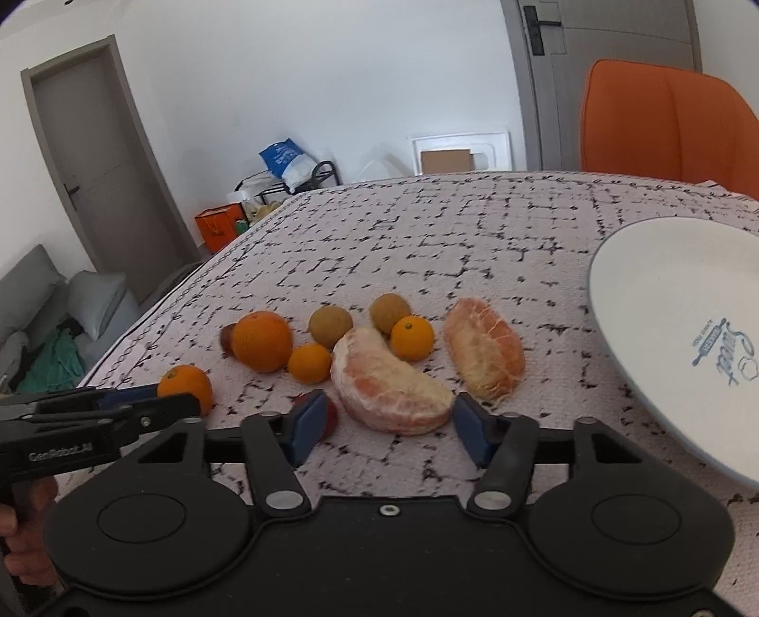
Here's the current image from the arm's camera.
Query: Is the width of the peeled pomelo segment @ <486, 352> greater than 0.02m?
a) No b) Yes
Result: b) Yes
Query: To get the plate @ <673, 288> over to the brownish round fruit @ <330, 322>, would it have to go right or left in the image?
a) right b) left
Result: b) left
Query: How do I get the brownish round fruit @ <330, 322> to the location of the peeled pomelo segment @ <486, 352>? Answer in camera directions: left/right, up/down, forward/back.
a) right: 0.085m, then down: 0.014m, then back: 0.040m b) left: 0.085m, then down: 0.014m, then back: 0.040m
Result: a) right: 0.085m, then down: 0.014m, then back: 0.040m
